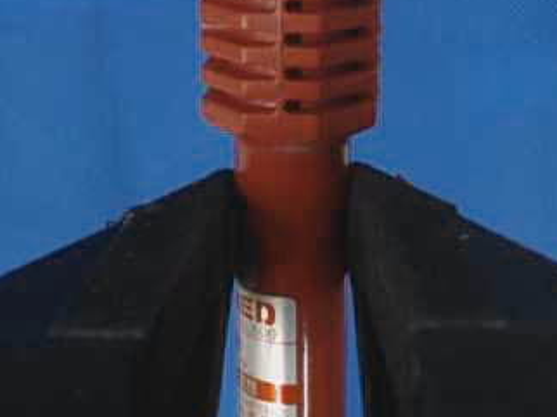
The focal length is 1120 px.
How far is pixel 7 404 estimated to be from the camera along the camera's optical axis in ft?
0.26

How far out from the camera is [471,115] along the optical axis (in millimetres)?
319

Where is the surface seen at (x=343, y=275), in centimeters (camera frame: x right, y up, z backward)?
(0.9, -0.9, -15.9)

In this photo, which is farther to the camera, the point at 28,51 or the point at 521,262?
the point at 28,51

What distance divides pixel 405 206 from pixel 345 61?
3.0 cm

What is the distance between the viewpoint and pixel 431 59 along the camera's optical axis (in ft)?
1.02

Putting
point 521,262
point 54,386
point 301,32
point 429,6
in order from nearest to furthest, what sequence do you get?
point 54,386
point 521,262
point 301,32
point 429,6

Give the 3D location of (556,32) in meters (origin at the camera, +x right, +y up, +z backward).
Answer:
(0.078, 0.049, -0.312)

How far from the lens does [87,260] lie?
0.11 meters

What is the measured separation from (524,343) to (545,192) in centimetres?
25.2

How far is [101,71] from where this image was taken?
31.1 cm

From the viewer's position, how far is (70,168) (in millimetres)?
320

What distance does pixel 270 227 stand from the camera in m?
0.15

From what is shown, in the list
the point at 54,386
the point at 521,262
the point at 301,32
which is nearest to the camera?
the point at 54,386

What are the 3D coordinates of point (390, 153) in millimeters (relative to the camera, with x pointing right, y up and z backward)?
(32, 16, -321)

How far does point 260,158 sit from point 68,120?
0.565ft

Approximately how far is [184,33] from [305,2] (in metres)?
0.17

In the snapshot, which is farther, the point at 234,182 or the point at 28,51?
the point at 28,51

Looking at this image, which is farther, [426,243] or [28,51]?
[28,51]

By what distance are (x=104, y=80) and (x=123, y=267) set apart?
213mm

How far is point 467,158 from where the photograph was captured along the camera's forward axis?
0.32m

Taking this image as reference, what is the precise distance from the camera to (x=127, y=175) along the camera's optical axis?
1.057 ft
